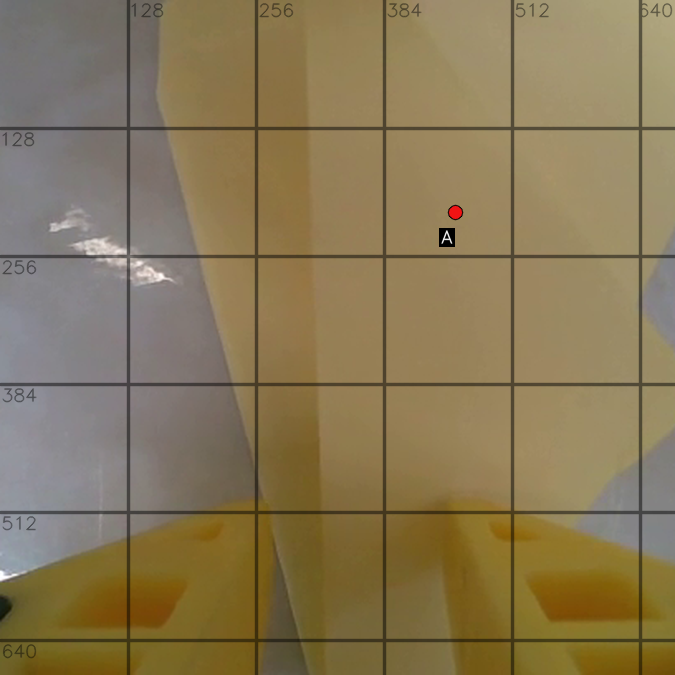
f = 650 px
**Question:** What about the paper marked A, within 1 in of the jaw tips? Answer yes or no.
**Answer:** No.

